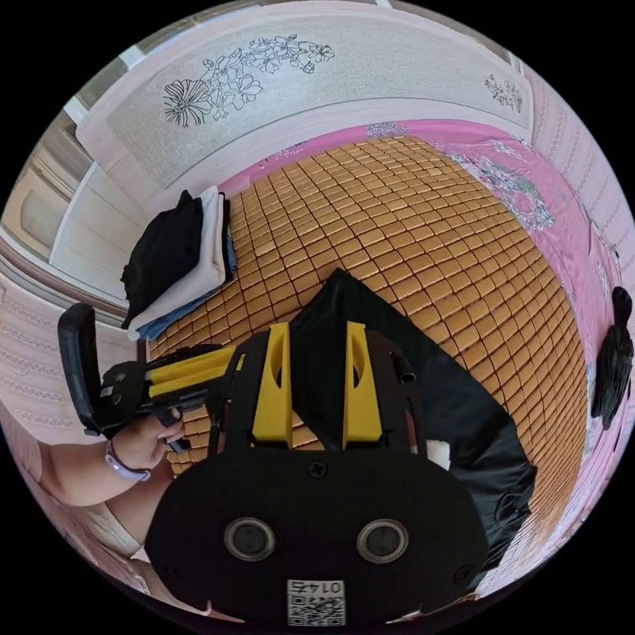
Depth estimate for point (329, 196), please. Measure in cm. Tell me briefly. In camera coordinates, point (329, 196) has a depth of 26.4 cm.
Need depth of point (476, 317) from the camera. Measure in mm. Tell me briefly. The depth of point (476, 317) is 167 mm.
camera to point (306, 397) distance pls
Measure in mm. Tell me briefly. The camera sees point (306, 397) at a depth of 185 mm.
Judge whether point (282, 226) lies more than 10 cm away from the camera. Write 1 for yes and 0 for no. 1
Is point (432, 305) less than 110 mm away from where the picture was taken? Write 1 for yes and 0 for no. 0
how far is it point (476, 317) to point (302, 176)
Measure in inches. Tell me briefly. The straight-line distance between point (476, 317) and point (302, 176) is 14.8 in.
